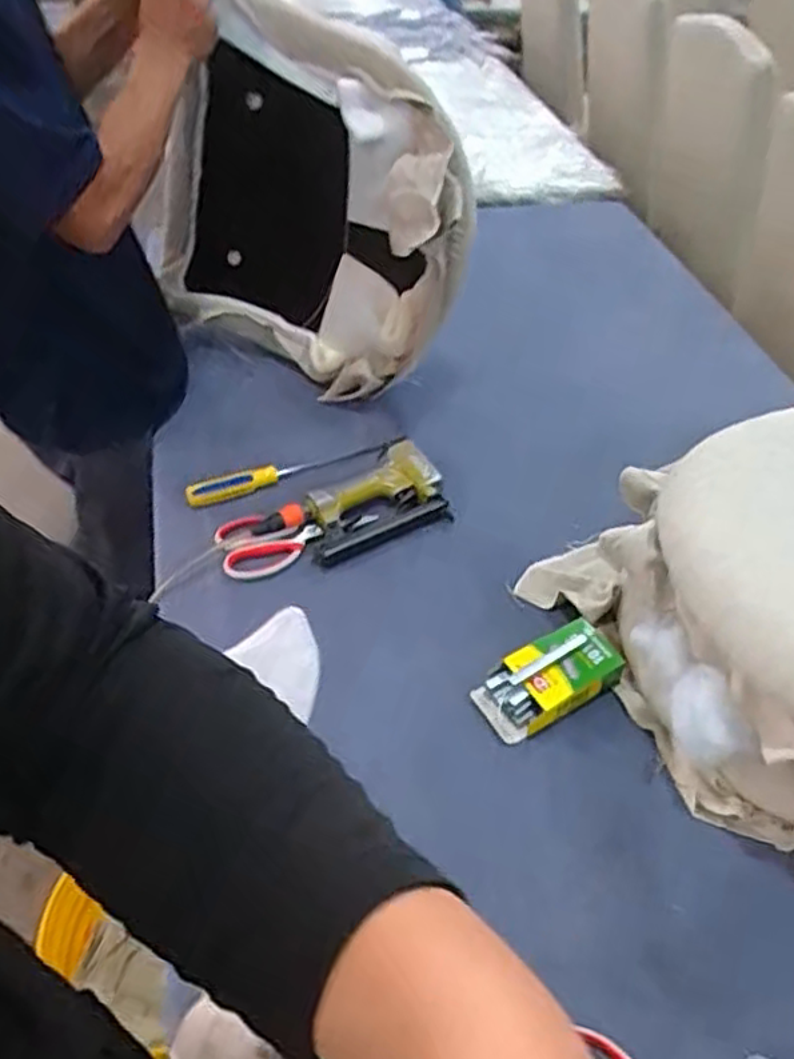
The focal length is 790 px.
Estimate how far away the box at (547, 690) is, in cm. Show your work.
Opposite edges: (484, 718), (610, 640)
True size ≈ 15.7 cm
Size in the image = √((610 - 484)² + (718 - 640)²) = 148 px
Distance from the camera = focal length · true size / size in the image = 790 · 15.7 / 148 = 83.8 cm
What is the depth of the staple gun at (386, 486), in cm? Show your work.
Opposite edges: (315, 525), (439, 471)
True size ≈ 16.9 cm
Size in the image = √((439 - 315)² + (525 - 471)²) = 135 px
Distance from the camera = focal length · true size / size in the image = 790 · 16.9 / 135 = 98.9 cm
